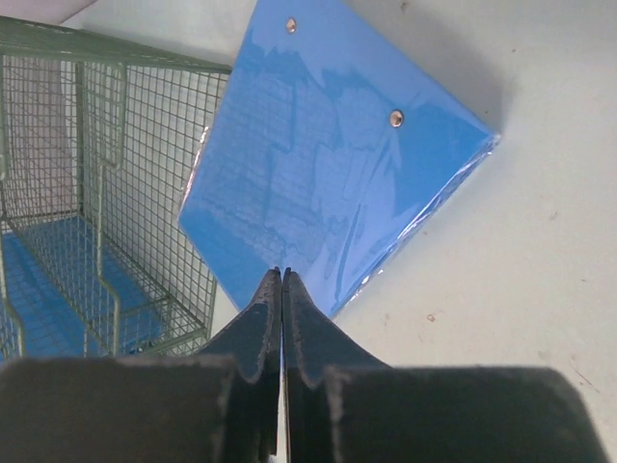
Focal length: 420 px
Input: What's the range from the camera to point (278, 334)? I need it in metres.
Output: 0.090 m
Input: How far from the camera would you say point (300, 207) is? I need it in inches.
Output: 10.4 in
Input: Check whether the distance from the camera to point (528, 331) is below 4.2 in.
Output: no
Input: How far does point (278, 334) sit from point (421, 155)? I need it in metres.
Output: 0.135 m
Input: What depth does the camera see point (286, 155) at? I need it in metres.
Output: 0.260 m
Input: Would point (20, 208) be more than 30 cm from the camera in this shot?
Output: yes
